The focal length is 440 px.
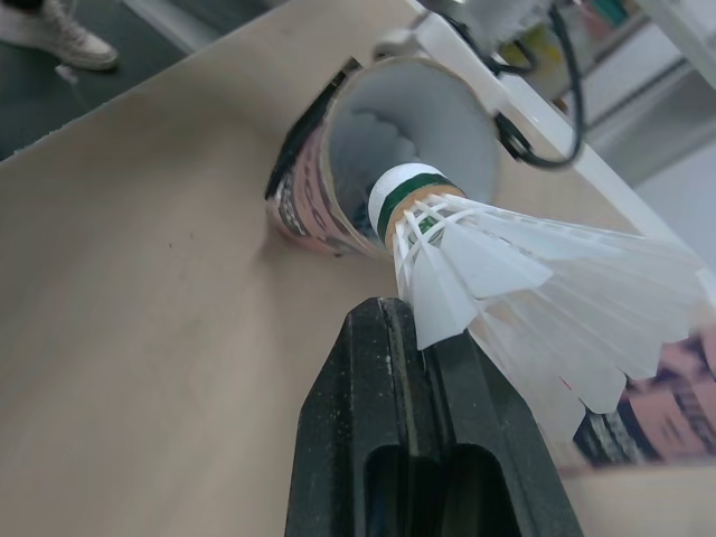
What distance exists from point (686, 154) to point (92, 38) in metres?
1.453

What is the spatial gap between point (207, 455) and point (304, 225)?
0.111 meters

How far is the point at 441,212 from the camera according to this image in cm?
9.8

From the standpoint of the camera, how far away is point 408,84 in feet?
0.532

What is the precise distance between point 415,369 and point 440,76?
0.417ft

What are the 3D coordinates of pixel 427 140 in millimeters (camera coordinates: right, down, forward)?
(28, -54, 183)

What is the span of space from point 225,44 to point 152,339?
23.0 cm

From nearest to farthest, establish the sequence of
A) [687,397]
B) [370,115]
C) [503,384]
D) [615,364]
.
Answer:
1. [503,384]
2. [615,364]
3. [370,115]
4. [687,397]

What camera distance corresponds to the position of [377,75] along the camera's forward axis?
0.151 m

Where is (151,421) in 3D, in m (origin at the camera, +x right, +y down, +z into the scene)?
(-0.090, 0.065, 0.186)

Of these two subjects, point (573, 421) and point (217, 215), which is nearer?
point (573, 421)

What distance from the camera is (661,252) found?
3.09 inches

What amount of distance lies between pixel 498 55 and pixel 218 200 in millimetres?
203

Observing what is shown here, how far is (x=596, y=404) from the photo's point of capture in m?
0.090

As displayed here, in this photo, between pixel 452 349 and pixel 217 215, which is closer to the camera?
pixel 452 349

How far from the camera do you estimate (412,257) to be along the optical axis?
9.2 centimetres

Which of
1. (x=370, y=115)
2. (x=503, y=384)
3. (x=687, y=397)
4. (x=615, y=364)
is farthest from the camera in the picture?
(x=687, y=397)

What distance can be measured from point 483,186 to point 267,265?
13.1 cm

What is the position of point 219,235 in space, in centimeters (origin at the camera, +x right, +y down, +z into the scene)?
(-7.8, -1.9, 24.4)

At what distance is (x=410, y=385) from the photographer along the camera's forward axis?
6.4 cm

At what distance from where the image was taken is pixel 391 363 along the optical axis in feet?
0.218

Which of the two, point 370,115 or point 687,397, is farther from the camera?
point 687,397

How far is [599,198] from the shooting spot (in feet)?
1.964
